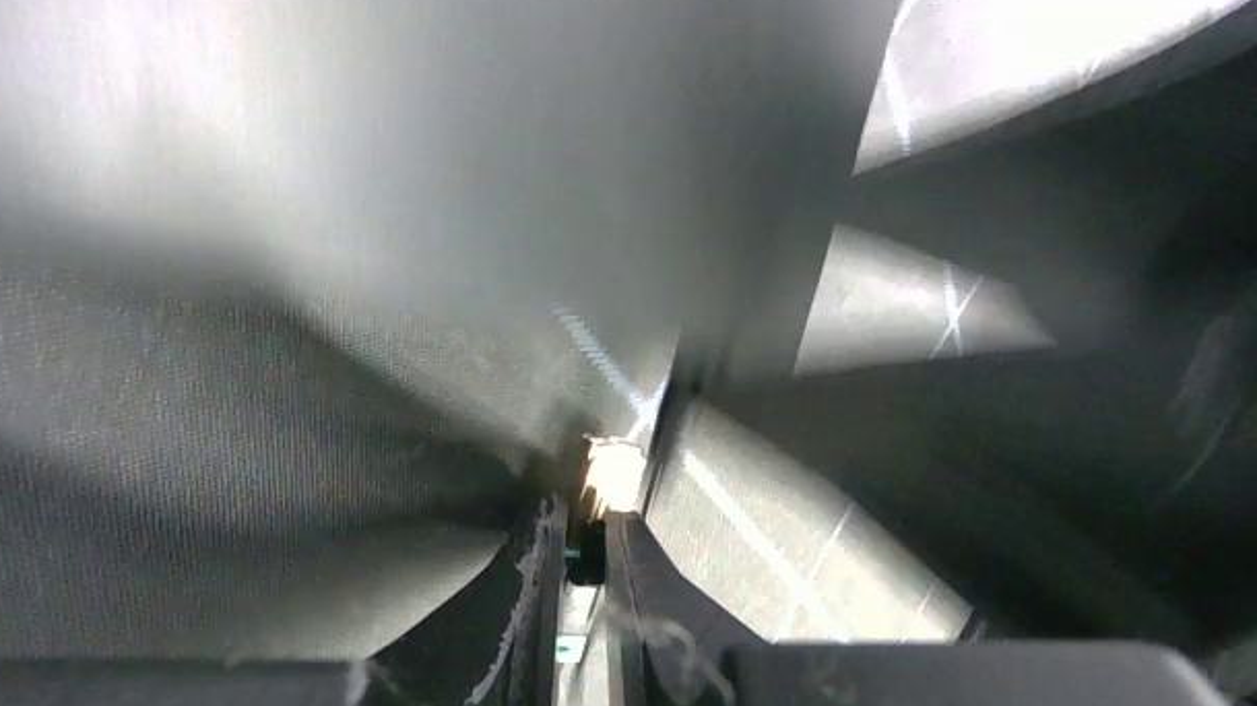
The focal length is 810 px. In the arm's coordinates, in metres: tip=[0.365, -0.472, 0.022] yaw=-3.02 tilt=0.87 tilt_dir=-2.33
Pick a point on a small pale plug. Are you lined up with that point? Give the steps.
Small pale plug: pixel (611, 473)
Where the gripper would land if it went straight down: (555, 506)
Error right in the image ≈ 0.010 m
Error up in the image ≈ 0.005 m
Image right, in the arm's axes = (cos(yaw), sin(yaw)) = (cos(-3.02), sin(-3.02)) = (-0.993, -0.121)
Image up, in the arm's axes = (-sin(yaw), cos(yaw)) = (0.121, -0.993)
Move = error right × image right + error up × image up = 0.010 × (-0.993, -0.121) + 0.005 × (0.121, -0.993) = (-0.009, -0.006) m
Target = tip + move = (0.365, -0.472) + (-0.009, -0.006) = (0.356, -0.478) m
Length of the move = √((-0.009)² + (-0.006)²) = 0.011 m
Lined up (within 0.02 m)? 0.011 < 0.02, so yes
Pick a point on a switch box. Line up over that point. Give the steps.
Switch box: pixel (453, 168)
Where the gripper would land if it went straight down: (555, 506)
Error right in the image ≈ -0.021 m
Error up in the image ≈ 0.062 m
Image right, in the arm's axes = (cos(yaw), sin(yaw)) = (cos(-3.02), sin(-3.02)) = (-0.993, -0.121)
Image up, in the arm's axes = (-sin(yaw), cos(yaw)) = (0.121, -0.993)
Move = error right × image right + error up × image up = -0.021 × (-0.993, -0.121) + 0.062 × (0.121, -0.993) = (0.028, -0.059) m
Target = tip + move = (0.365, -0.472) + (0.028, -0.059) = (0.393, -0.531) m
Length of the move = √(0.028² + (-0.059)²) = 0.065 m
Lined up before the move (within 0.02 m)? 0.065 ≥ 0.02, so no
